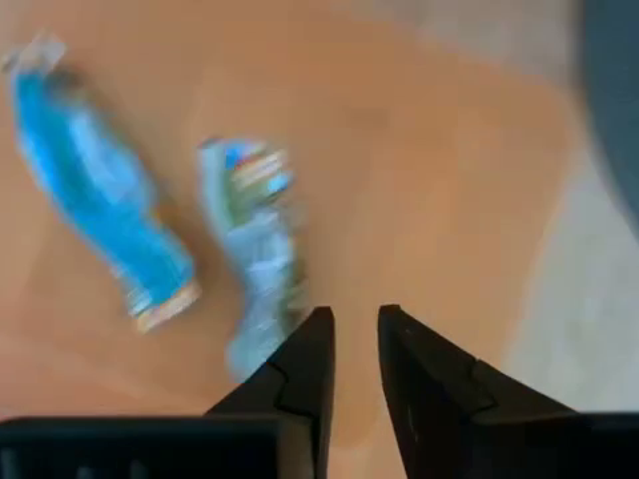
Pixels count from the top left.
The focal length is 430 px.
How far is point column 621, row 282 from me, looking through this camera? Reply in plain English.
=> The depth is 8.8 inches.
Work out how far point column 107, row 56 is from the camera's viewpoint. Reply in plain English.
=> 7.8 inches from the camera.
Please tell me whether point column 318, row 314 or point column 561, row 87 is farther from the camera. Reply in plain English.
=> I think point column 561, row 87.
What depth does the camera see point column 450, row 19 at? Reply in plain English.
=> It's 8.3 inches away.
